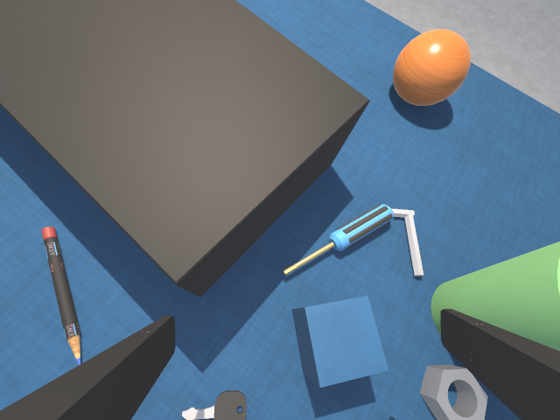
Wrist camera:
The nut @ (465, 393) is it farther from camera than the box @ (175, 118)? Answer: yes
How far away from the viewer does the screwdriver @ (352, 232) sit? A rough figure will do. Answer: about 20 cm
Does the block @ (339, 341) lie beyond 30 cm of the camera? Answer: no
depth of the cup @ (510, 296)
A rough figure will do. Answer: about 14 cm
